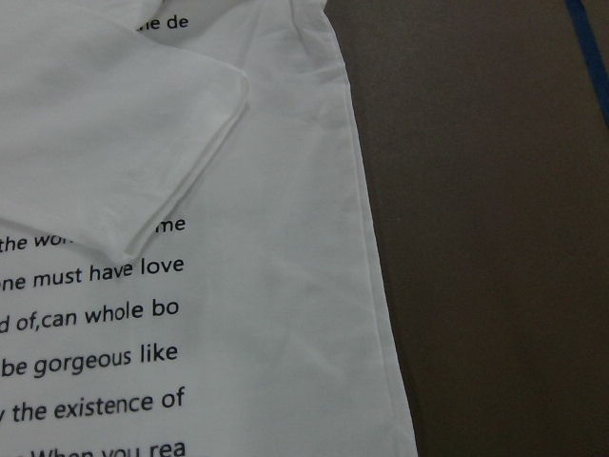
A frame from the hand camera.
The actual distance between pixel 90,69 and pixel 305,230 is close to 172 millimeters.
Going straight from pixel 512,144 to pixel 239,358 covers 186 millimeters.
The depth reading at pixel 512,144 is 243 millimeters.
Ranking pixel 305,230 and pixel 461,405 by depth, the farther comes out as pixel 305,230.
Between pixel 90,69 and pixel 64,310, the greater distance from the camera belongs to pixel 90,69.
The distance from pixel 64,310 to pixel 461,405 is 205 millimeters.
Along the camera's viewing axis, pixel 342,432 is 204 millimeters out.
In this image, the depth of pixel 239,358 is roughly 221 millimeters.
